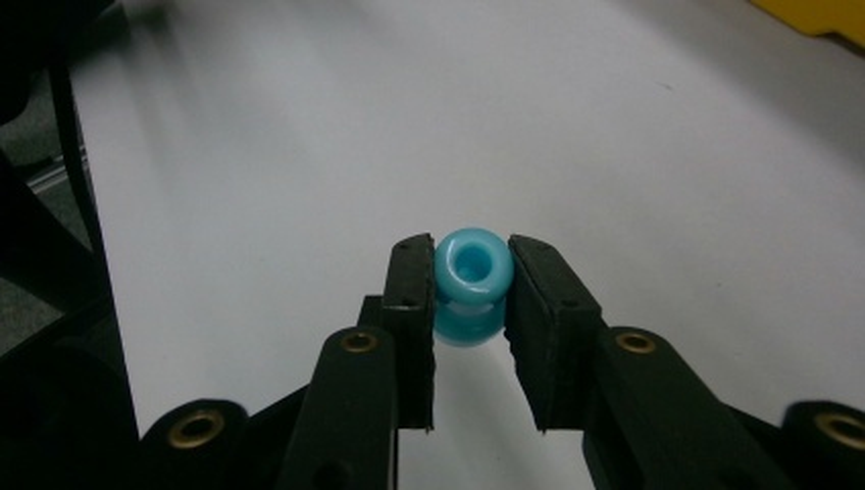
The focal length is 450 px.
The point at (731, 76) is 0 mm above the tabletop.
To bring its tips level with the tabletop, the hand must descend 55 mm.
